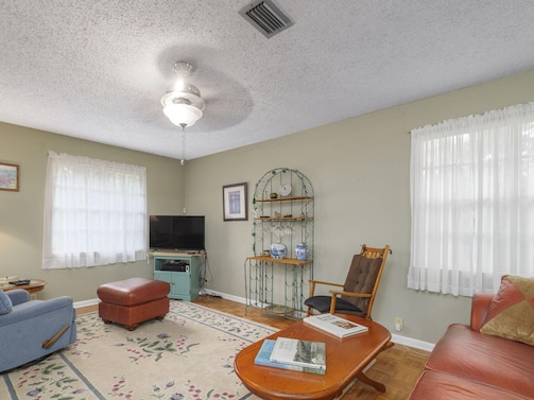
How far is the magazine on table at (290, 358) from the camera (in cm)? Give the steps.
Edge pixels: (258, 351), (325, 359)
Actual size: about 38.2 cm
Size in the image = sqrt((325 - 258)^2 + (359 - 351)^2) = 67 px
Focal length: about 280 px
Depth = focal length * actual size / size in the image = 280 * 38.2 / 67 = 159.6 cm
